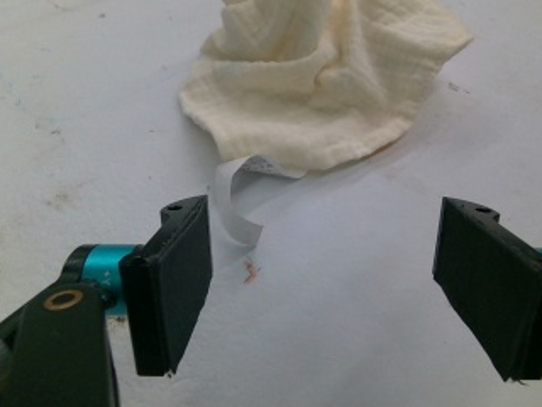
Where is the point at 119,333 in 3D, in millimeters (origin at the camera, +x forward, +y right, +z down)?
(143, -58, 50)

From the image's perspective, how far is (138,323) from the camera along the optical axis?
7.2cm

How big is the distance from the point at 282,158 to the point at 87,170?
10.7cm

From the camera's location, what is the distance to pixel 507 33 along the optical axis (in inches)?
11.47

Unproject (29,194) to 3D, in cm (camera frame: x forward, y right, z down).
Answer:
(19.6, -12.5, -0.5)

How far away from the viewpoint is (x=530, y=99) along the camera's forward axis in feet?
0.780

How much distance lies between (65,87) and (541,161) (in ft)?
0.993

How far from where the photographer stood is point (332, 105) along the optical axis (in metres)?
0.212

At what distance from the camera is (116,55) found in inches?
10.84

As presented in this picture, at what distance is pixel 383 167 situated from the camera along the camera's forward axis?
203mm

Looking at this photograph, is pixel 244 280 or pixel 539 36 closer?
pixel 244 280

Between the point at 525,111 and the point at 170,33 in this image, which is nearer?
the point at 525,111

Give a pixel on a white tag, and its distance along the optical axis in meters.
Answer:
(226, 200), 0.183 meters

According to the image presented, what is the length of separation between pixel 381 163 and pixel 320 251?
0.225ft

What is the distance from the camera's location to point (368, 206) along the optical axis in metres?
0.187

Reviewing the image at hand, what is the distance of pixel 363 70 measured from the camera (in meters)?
0.212

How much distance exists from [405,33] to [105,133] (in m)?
0.183

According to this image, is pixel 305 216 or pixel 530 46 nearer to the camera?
pixel 305 216
